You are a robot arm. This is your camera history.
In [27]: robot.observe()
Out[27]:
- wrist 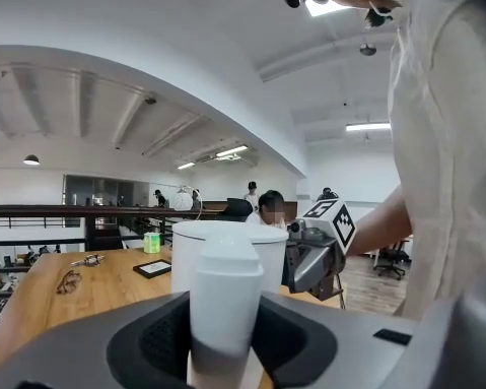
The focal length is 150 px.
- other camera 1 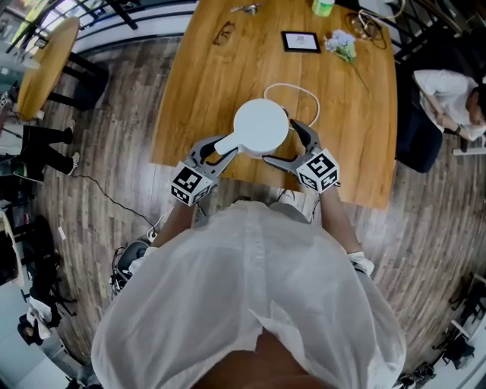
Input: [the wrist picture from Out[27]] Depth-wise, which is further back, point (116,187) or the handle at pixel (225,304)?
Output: Point (116,187)
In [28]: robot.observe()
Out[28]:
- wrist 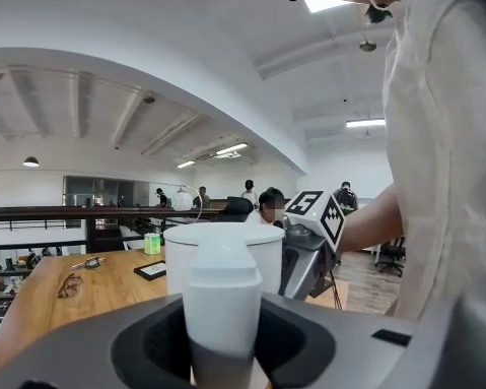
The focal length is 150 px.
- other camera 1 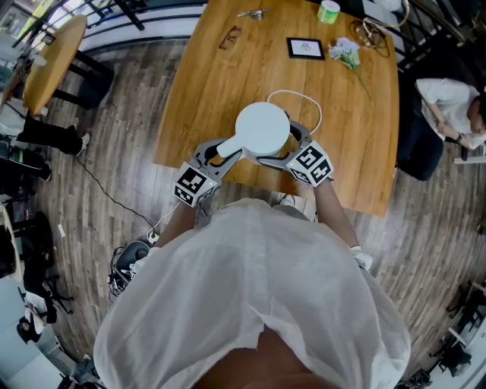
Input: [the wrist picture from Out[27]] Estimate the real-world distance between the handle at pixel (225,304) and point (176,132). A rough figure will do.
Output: Approx. 4.9 m
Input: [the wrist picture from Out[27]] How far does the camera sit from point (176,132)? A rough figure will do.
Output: Approx. 4.1 m
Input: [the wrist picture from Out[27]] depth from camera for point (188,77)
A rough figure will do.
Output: Approx. 1.4 m
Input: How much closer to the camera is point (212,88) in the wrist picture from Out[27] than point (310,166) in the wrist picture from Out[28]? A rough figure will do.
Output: 2.9 m
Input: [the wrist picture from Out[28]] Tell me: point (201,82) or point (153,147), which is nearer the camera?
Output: Point (201,82)
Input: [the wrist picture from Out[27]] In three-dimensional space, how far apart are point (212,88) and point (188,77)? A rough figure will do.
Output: Approx. 0.3 m
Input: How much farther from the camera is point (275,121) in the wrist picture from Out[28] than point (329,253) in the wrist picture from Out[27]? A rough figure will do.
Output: 2.7 m
